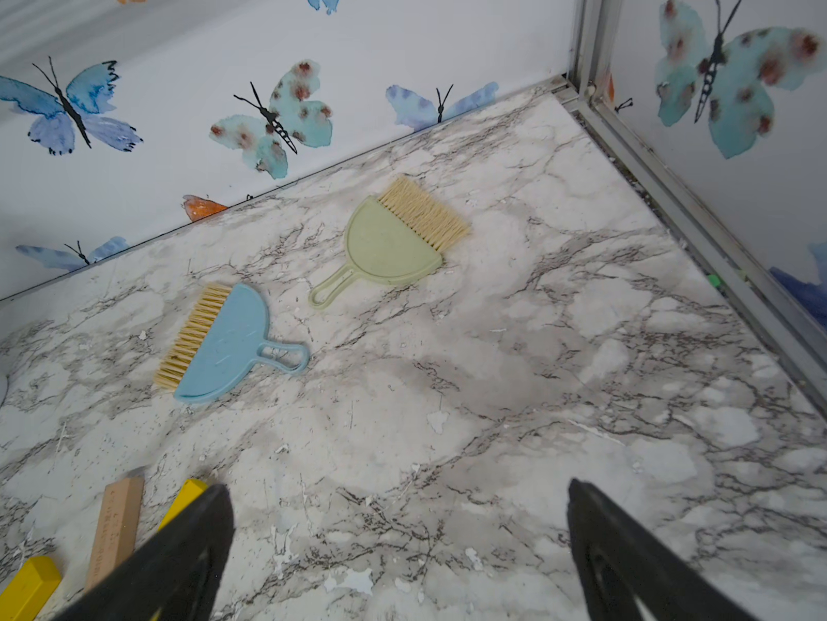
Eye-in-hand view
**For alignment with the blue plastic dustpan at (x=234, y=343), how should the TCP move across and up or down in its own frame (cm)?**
left 15.4; down 9.2

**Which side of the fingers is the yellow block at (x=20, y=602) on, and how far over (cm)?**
left 28.1

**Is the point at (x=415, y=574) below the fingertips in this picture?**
Yes.

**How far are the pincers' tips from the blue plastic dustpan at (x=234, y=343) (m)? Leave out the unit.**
0.288

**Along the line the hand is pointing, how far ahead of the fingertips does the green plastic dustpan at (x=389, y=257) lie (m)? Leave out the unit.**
0.257

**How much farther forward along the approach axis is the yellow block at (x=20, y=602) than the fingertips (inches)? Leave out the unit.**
3.0

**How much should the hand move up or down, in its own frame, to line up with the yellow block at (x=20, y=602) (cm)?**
down 21.4

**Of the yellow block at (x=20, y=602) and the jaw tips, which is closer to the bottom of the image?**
The yellow block at (x=20, y=602).

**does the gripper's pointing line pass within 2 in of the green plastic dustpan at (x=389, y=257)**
Yes.

